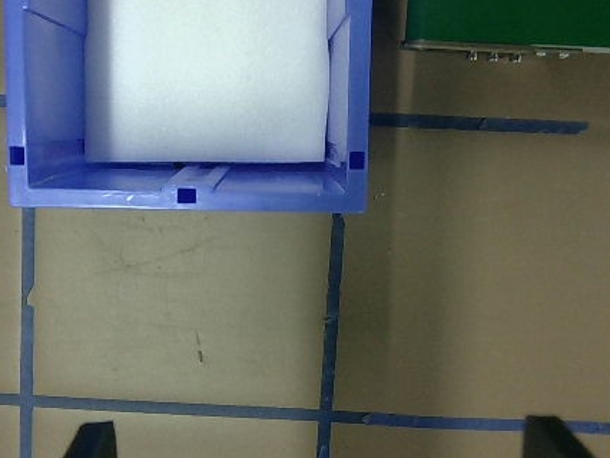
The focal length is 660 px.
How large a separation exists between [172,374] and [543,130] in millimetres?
341

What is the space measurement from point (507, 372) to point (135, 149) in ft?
1.094

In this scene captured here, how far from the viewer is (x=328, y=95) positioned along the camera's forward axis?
45.8 centimetres

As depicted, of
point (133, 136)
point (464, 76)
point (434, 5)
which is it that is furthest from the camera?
point (464, 76)

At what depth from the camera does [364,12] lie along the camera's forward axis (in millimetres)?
354

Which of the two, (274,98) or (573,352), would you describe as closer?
(274,98)

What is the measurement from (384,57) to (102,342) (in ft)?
1.015

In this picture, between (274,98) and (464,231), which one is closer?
(274,98)

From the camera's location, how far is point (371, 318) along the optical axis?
52.4 centimetres

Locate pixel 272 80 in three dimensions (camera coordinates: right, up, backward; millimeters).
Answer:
(-22, 103, -454)

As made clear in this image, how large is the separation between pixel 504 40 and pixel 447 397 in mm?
277

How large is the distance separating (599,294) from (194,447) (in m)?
0.339

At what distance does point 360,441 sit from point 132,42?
0.353m

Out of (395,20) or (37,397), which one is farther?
(37,397)

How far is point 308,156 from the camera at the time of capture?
46.4cm

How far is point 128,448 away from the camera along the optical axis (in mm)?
535

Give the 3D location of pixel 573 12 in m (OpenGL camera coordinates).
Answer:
(0.169, 0.137, -0.421)

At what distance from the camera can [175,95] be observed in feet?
1.483

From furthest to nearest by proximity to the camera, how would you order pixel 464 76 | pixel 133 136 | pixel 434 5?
1. pixel 464 76
2. pixel 133 136
3. pixel 434 5

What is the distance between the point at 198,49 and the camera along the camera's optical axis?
448 millimetres

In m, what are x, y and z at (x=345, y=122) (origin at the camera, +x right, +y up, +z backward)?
(0.023, 0.061, -0.381)

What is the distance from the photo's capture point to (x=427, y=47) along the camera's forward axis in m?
0.432

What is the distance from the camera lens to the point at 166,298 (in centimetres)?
51.5
